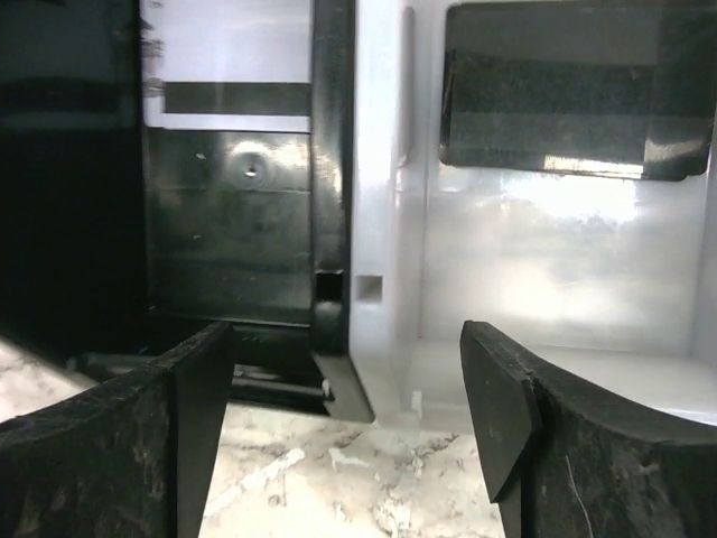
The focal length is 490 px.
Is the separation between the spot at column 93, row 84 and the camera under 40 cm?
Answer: Yes.
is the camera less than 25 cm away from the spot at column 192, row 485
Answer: Yes.
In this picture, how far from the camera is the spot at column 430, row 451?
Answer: 20.0 cm.
